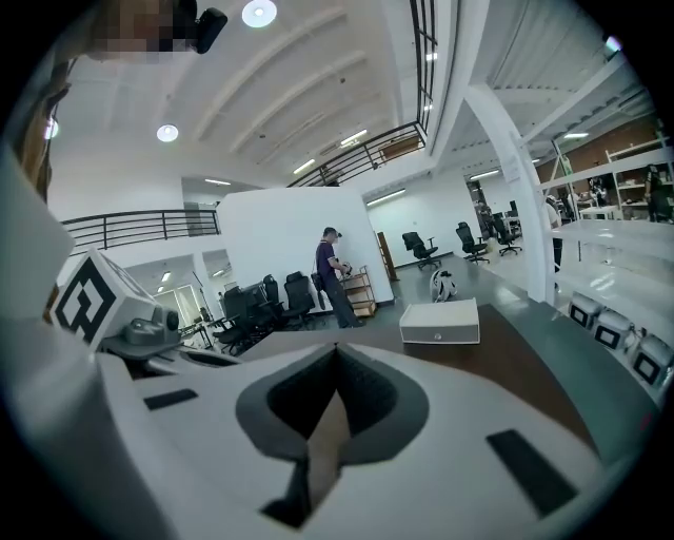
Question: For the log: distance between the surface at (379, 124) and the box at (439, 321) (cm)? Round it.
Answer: 821

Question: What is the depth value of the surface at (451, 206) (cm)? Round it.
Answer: 396

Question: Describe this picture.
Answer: A fisheye view from a gripper shows a bright, open workspace with office chairs, a white box on a dark brown surface, and a person standing by a white wall.

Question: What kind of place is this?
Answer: It is a large indoor office or workshop space with a high ceiling and railings on an upper level.

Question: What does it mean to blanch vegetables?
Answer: Boil briefly, then cool in ice water.

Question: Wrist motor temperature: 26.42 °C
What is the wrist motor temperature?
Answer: 26.42 °C

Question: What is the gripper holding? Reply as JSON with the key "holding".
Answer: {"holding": null}

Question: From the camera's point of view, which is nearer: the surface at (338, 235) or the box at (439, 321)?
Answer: box at (439, 321)

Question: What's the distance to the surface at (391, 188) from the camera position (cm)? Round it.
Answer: 447

